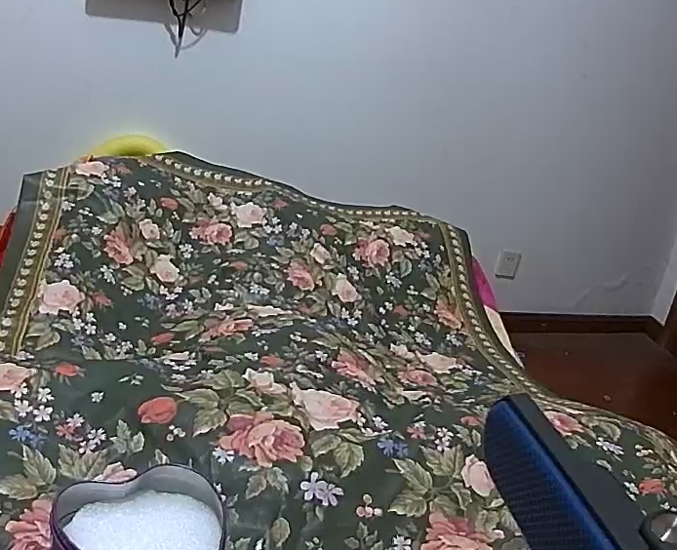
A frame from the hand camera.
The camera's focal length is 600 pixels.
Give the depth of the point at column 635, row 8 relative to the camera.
It's 1.75m away.

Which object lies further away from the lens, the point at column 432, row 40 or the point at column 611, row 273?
The more distant is the point at column 611, row 273.

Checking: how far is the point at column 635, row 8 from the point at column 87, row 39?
Around 1.77m.

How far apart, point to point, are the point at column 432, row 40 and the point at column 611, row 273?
I'd say 1.17m.

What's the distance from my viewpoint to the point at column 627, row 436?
0.49m, roughly.

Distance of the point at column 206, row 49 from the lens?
About 1.48m from the camera.

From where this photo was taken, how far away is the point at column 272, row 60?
Roughly 1.54m.

